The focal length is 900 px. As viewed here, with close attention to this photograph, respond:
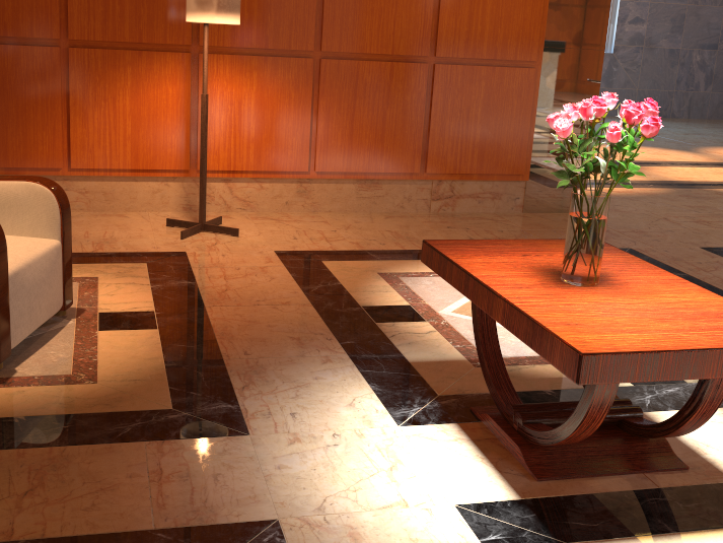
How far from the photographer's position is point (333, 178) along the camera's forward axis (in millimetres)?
6159

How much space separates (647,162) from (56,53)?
21.4 ft

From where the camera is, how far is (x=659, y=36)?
14.8 metres

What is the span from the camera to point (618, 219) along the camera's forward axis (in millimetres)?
6626

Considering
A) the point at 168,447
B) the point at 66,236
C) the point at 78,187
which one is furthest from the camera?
the point at 78,187

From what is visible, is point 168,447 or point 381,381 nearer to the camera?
point 168,447

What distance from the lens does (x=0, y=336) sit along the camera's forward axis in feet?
10.3

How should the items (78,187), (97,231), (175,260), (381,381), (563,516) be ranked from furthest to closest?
(78,187) → (97,231) → (175,260) → (381,381) → (563,516)

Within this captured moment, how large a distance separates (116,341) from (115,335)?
7cm

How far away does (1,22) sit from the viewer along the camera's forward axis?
530 cm

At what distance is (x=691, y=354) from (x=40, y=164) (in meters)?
4.43

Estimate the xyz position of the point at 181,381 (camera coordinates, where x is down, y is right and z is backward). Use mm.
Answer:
(398, -657, -3251)

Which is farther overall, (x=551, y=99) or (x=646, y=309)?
(x=551, y=99)

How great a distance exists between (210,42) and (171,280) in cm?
194

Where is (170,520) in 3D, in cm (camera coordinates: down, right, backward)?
(66, -50, -237)

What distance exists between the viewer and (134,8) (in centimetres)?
548

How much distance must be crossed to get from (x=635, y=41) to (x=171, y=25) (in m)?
11.0

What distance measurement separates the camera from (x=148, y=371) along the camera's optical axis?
331 cm

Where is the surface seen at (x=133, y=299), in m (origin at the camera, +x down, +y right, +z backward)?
(0.13, -1.05, -4.11)

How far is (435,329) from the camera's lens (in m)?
4.00

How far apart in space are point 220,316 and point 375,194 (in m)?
2.55

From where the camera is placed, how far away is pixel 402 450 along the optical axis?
2850mm

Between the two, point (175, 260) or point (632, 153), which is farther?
point (175, 260)
